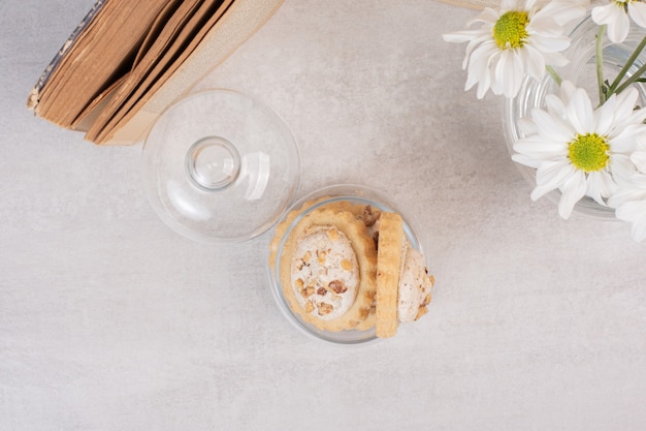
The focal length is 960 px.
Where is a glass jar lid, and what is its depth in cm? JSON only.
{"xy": [219, 167], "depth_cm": 59.7}
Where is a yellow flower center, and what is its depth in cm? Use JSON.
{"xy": [588, 152], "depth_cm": 43.9}
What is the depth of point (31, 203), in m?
0.641
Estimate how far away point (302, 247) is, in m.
0.566
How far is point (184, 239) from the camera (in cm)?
63.5
